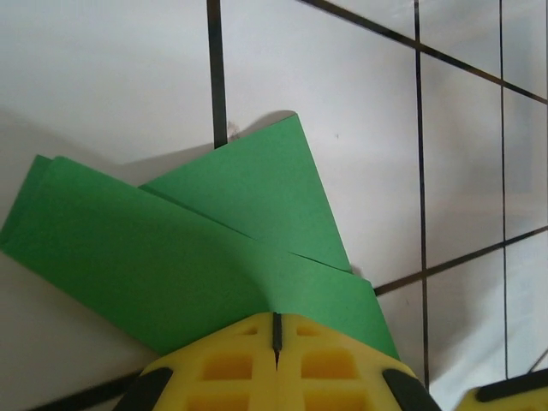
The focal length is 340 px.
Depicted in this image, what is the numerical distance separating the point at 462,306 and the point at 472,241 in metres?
0.035

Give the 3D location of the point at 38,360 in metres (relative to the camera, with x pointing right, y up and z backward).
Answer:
(-0.044, -0.029, -0.063)

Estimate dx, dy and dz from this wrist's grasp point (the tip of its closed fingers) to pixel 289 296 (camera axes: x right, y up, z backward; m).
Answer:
(0.004, 0.008, -0.005)

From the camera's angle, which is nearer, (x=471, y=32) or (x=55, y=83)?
(x=55, y=83)

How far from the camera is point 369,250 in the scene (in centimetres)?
12.5

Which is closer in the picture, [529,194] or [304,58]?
[304,58]

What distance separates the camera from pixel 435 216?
0.156 m

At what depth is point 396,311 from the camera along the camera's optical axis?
5.38 inches

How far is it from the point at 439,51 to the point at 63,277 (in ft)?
0.572

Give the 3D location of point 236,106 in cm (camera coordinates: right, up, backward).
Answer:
(-0.9, 2.7, -9.0)

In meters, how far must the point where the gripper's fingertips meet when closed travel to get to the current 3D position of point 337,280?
0.029

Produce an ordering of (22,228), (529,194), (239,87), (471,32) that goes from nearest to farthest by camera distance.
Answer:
(22,228), (239,87), (471,32), (529,194)

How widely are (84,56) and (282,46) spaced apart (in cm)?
5.4

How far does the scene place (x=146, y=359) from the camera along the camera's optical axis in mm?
76

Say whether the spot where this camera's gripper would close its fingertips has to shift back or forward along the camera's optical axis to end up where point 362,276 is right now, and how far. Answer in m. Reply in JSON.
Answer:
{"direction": "forward", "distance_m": 0.029}

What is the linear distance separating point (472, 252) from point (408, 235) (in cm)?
6.6

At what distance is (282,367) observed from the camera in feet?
0.211

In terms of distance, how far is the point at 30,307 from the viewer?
0.062m

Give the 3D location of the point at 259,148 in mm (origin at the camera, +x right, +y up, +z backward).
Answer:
(-4, 16, -93)

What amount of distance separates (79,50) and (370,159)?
0.096m

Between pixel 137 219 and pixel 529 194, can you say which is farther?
pixel 529 194

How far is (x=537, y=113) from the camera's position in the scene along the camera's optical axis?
0.252 meters

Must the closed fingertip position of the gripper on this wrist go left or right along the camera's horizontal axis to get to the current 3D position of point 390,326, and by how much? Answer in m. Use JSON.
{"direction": "right", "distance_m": 0.045}

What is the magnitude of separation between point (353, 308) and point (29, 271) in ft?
0.307

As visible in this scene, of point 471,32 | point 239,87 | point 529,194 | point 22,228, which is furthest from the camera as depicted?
point 529,194

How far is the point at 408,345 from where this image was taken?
0.143 m

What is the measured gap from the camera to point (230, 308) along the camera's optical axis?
0.286 ft
